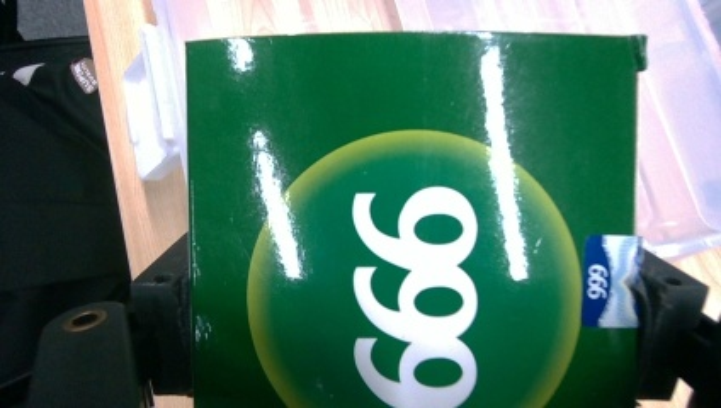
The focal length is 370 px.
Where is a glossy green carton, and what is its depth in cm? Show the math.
Pixel: (412, 158)
Opposite edges: (191, 220), (633, 220)
Size in pixels = 633 - 191 = 442 px
Real size ≈ 7.9 cm
Depth = focal length × real size / size in pixels = 370 × 7.9 / 442 = 6.6 cm
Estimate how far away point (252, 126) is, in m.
0.07
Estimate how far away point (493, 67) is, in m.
0.06
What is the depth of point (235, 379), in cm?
6.7
